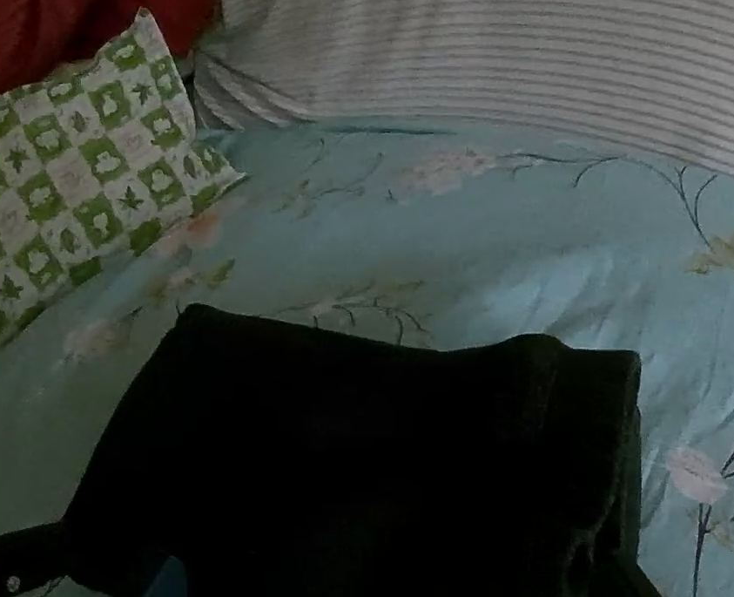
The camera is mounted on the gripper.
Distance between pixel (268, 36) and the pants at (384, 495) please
49.7 centimeters
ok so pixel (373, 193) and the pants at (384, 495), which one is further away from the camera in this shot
pixel (373, 193)
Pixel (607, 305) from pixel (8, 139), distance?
48.9 centimeters
